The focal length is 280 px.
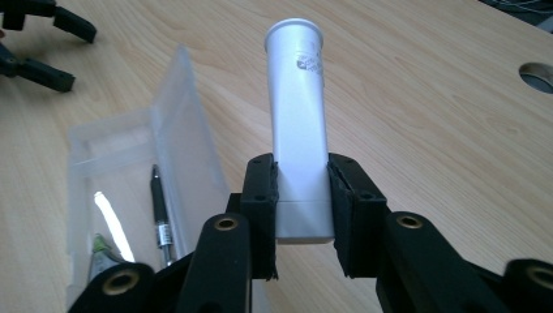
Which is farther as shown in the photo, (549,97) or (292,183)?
(549,97)

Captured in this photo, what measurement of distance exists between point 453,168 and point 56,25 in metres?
0.437

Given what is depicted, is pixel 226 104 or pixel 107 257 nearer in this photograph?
pixel 107 257

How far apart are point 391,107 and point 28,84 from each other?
0.386 m

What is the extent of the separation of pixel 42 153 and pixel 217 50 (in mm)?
203

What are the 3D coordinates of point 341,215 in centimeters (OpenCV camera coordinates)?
(1.9, 1.7, 8.1)

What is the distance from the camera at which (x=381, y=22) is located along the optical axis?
36.0 cm

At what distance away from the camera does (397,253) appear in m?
0.061

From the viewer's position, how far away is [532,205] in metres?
0.229

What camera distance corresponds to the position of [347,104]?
0.286 metres

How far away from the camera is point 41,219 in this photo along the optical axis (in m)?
0.223

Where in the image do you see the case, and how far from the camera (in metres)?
(123, 162), 0.250 metres

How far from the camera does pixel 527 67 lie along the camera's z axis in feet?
1.055

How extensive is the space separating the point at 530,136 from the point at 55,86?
46.4 cm

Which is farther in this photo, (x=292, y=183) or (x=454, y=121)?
(x=454, y=121)

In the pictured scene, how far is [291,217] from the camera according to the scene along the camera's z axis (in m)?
0.087

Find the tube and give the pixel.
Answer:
(299,123)

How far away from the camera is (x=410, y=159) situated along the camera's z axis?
25.2 cm

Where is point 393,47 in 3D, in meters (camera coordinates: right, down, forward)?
(0.139, -0.129, 0.334)
